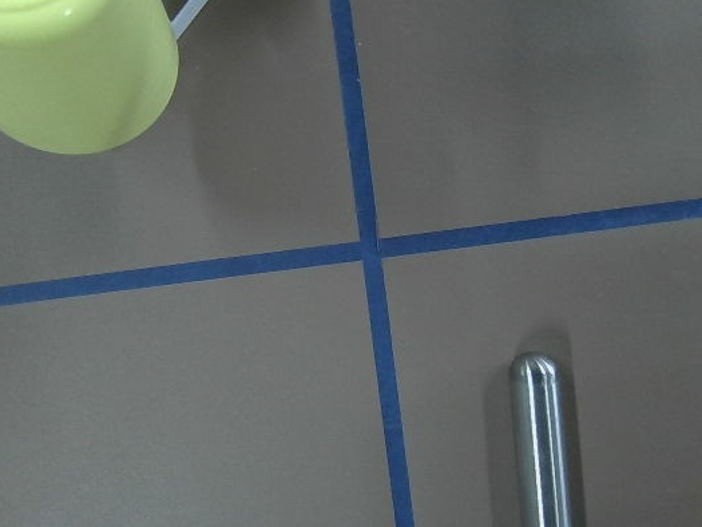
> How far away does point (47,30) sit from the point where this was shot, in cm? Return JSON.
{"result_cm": 15.9}
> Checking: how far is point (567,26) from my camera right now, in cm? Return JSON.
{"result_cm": 30.5}
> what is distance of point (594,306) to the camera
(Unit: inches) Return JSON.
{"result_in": 12.4}
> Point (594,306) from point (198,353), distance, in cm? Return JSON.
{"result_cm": 20.4}
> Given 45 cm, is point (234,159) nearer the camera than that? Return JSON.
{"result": true}
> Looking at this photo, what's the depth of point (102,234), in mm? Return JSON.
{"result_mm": 316}
